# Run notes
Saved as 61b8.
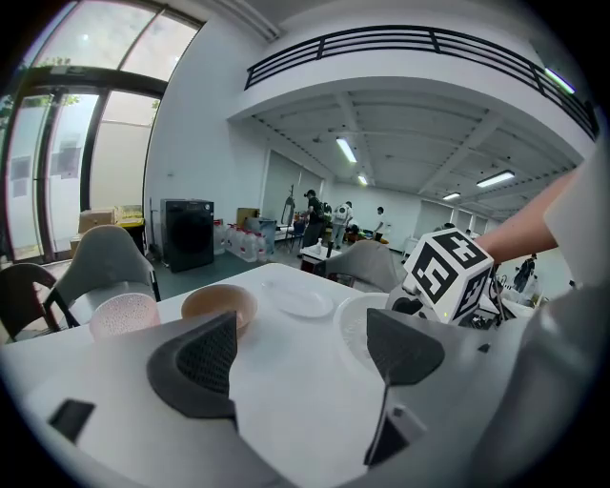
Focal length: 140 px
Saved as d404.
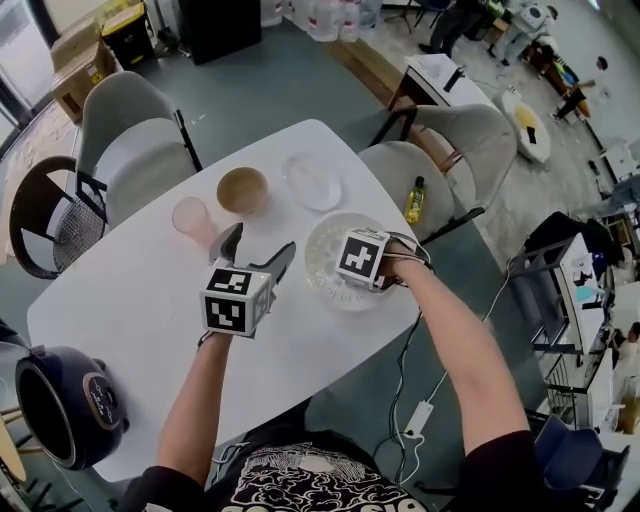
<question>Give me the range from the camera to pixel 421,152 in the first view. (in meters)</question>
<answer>Roughly 3.19 m.</answer>
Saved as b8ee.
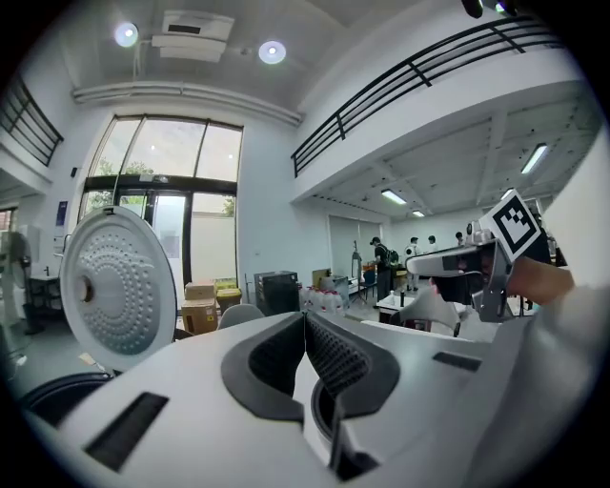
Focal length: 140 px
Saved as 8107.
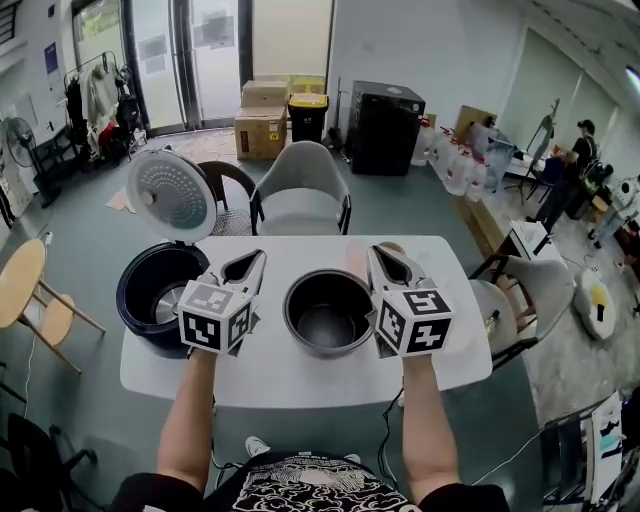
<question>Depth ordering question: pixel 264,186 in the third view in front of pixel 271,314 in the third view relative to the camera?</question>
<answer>No.</answer>
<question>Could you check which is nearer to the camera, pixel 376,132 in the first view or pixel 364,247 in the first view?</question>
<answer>Should be pixel 364,247 in the first view.</answer>
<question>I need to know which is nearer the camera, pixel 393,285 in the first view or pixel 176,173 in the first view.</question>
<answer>Pixel 393,285 in the first view is in front.</answer>
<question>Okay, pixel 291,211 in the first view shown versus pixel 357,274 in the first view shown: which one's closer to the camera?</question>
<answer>Pixel 357,274 in the first view shown is nearer the lens.</answer>
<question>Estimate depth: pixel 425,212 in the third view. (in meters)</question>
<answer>Pixel 425,212 in the third view sits about 6.48 m away.</answer>
